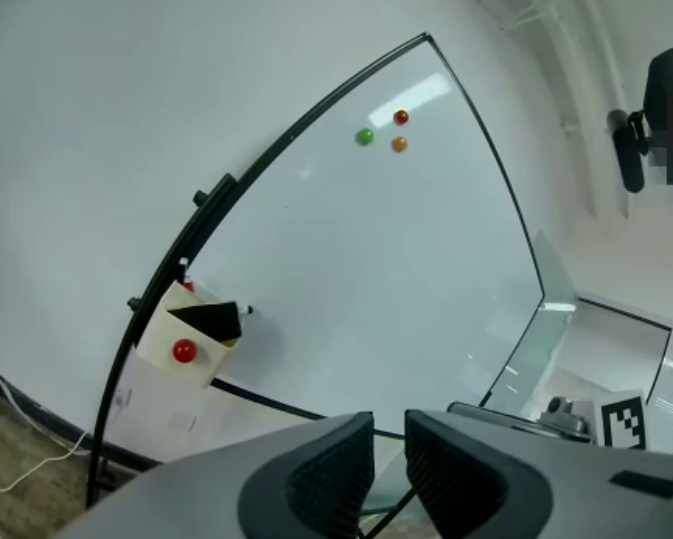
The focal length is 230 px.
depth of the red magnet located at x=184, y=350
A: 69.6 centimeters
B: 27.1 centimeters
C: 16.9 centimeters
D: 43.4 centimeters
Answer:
B
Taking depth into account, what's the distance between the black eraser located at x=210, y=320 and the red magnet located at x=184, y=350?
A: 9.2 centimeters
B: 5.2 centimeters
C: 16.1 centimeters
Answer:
B
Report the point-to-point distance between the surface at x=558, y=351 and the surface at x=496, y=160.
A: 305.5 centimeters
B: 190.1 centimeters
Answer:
B
